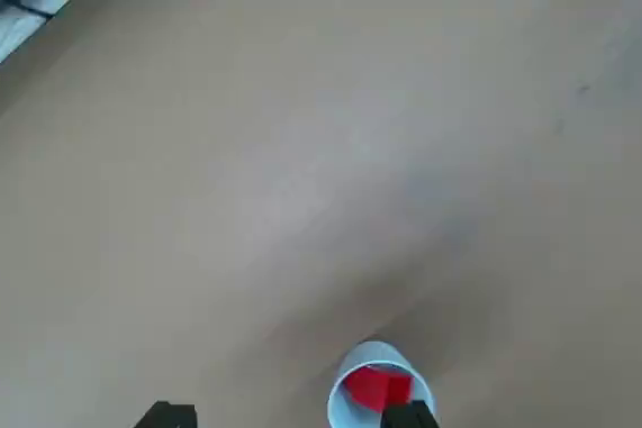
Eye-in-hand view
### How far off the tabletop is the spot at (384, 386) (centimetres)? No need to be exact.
6 cm.

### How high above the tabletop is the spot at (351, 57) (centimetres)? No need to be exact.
0 cm.

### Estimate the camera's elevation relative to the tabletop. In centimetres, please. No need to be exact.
38 cm.

